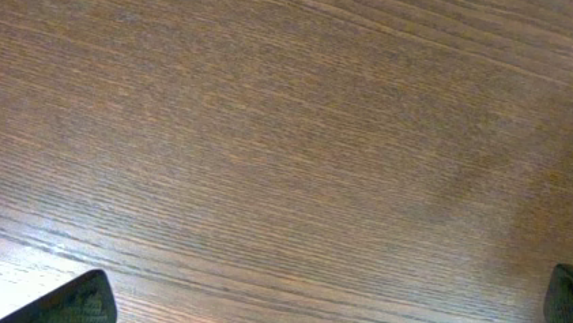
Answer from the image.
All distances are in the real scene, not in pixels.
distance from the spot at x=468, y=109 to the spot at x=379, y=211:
0.072 m
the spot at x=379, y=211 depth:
0.236 m
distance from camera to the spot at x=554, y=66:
0.210 m
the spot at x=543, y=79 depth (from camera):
0.212 m
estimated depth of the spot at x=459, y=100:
0.219 m
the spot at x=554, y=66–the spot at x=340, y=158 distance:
0.120 m
